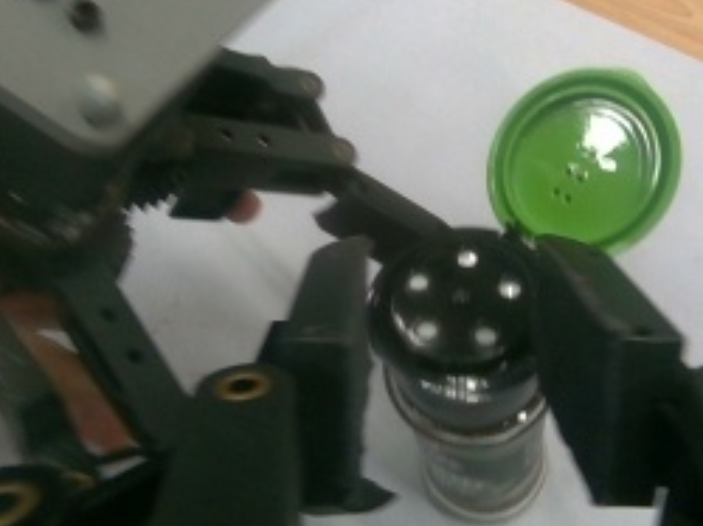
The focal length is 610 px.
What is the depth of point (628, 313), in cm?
7.6
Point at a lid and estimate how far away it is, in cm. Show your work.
Location: (583, 175)
Edges: (490, 161), (679, 161)
Apparent size = 679 − 490 = 189 px
True size ≈ 3.8 cm
Distance from the camera = focal length × true size ÷ apparent size = 610 × 3.8 ÷ 189 = 12.3 cm
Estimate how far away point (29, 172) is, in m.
0.112
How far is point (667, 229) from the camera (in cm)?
24.9
